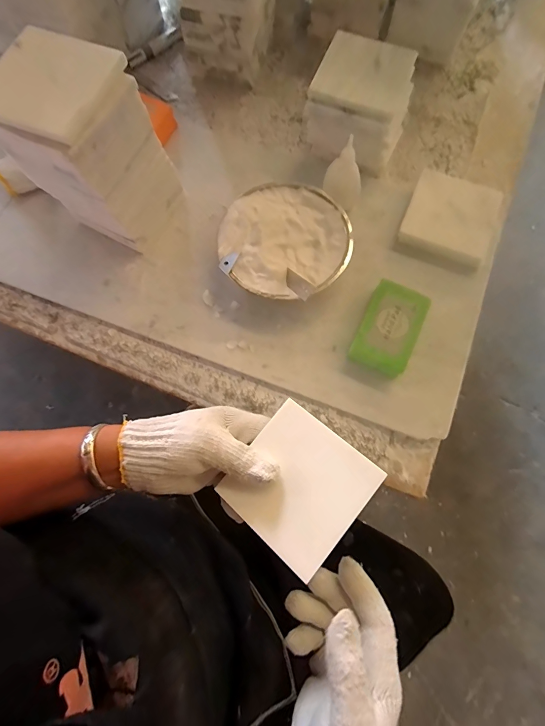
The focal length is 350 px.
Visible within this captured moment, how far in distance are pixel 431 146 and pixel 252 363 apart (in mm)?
394

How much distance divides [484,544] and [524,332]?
0.954 m

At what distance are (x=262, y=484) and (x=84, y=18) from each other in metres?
0.638

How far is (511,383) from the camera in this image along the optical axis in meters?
1.247

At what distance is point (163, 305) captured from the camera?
42.0 cm

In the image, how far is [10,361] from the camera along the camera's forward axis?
53.10 inches

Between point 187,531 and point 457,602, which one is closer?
point 187,531

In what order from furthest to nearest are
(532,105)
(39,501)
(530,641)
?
(530,641) > (532,105) > (39,501)

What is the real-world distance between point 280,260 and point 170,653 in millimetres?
375

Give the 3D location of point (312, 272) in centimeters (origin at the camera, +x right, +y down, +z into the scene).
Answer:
(4.5, -10.2, 38.7)

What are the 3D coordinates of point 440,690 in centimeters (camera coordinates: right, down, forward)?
(49.7, 96.9, 102.2)

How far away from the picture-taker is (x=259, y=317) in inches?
16.09

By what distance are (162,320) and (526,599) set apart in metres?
1.316

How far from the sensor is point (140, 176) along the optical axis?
1.240ft

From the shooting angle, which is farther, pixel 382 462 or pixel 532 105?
pixel 532 105

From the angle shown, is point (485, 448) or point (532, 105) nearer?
point (532, 105)

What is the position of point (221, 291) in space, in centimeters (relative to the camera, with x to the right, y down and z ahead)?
(-6.1, -8.6, 41.6)

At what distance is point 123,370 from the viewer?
41.4 cm

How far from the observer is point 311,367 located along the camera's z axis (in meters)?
0.389

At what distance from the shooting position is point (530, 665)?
3.370 ft

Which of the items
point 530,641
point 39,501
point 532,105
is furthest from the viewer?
point 530,641

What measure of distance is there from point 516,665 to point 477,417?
28.88 inches

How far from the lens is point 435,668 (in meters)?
1.046
